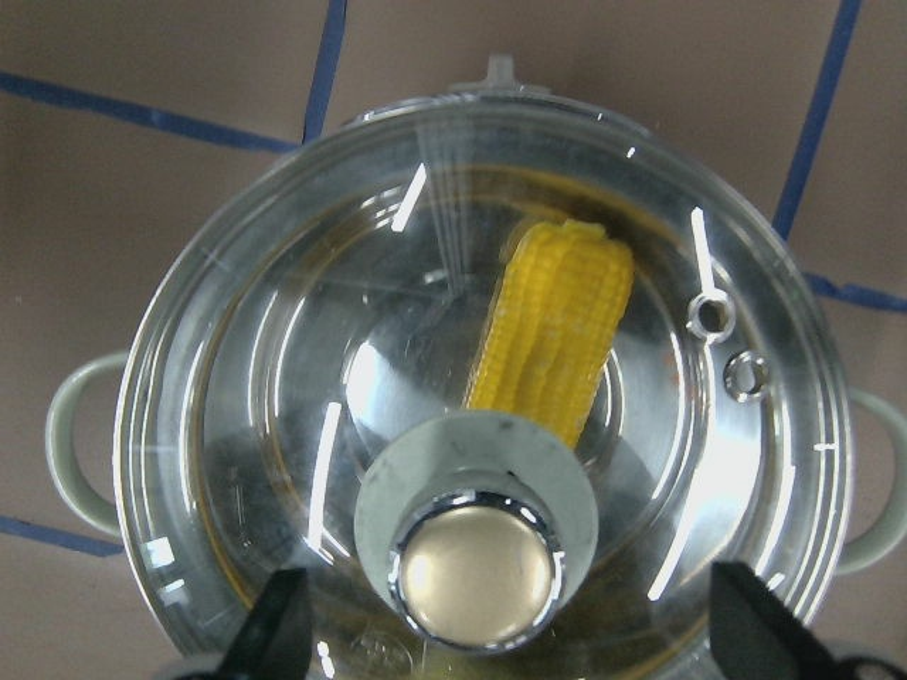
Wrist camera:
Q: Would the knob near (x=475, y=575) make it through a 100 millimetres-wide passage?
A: Yes.
